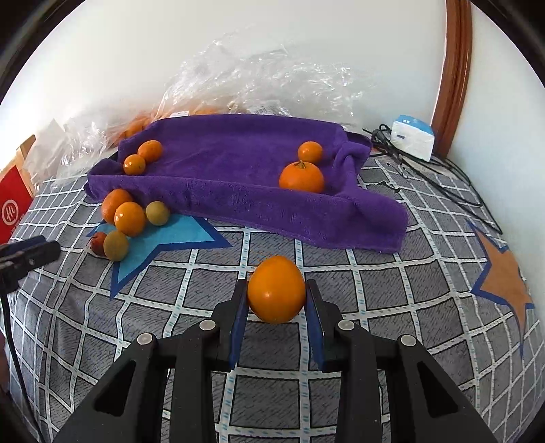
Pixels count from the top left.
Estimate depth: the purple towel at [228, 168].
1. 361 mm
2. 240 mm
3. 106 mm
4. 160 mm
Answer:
2
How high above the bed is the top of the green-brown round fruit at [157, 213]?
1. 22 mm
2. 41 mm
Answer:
1
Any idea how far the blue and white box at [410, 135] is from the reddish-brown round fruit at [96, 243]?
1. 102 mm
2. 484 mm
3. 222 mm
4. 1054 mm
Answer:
2
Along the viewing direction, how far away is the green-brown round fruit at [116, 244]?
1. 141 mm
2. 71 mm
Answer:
1
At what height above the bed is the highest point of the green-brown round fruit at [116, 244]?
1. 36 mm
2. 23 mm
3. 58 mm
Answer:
2
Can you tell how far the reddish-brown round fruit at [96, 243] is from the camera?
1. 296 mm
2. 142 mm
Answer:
2
